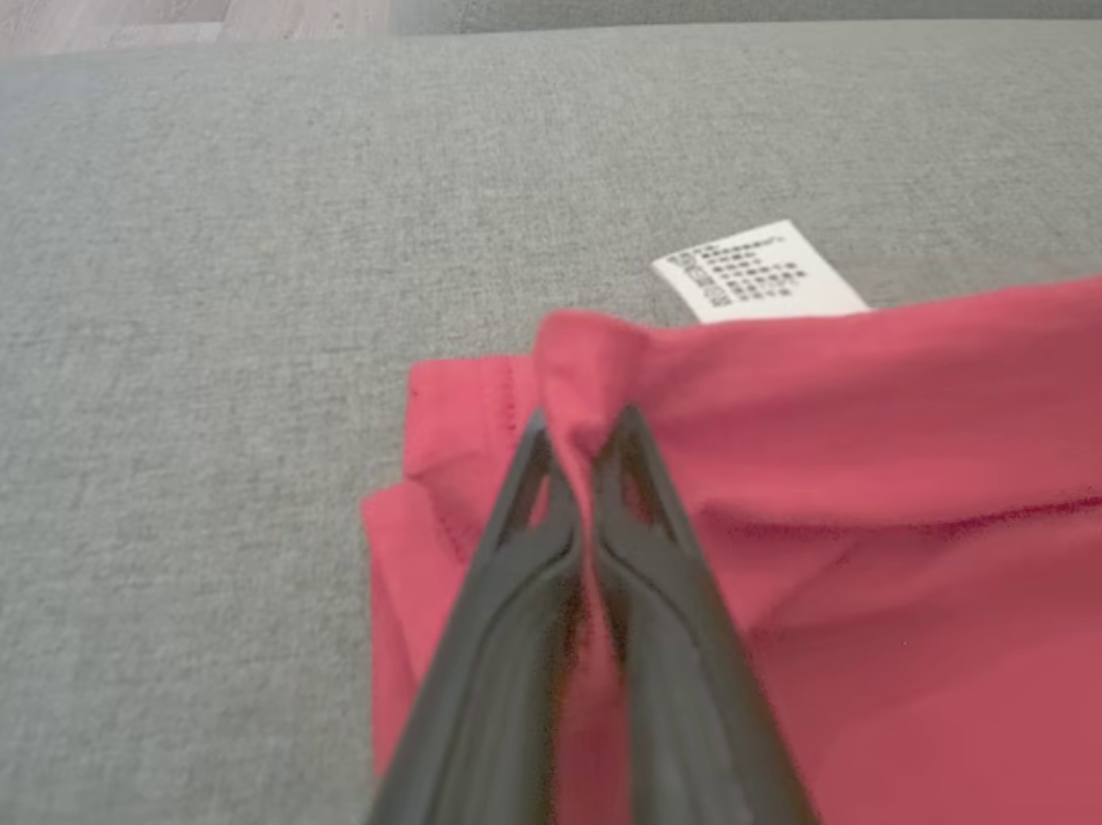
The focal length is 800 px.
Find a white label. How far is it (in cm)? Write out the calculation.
Location: (762, 272)
Endpoints: (659, 278), (831, 266)
Span in pixels = sqrt((831 - 659)^2 + (278 - 266)^2) = 172 px
True span: about 4.0 cm
Distance from the camera = focal length * true span / span in pixels = 800 * 4.0 / 172 = 18.6 cm
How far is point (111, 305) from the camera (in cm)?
17.6
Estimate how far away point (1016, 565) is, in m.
0.131
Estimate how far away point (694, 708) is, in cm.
6.4
